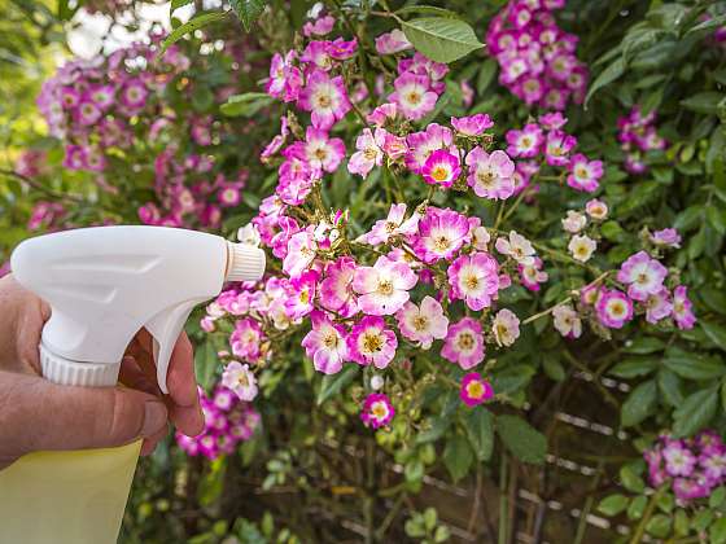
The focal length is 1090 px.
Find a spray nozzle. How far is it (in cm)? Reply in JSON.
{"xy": [123, 292], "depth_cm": 43.8}
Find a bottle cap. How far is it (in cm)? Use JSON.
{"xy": [77, 371], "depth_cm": 44.2}
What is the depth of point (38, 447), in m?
0.443
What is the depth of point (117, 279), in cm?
43.6
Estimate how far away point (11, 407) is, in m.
0.435
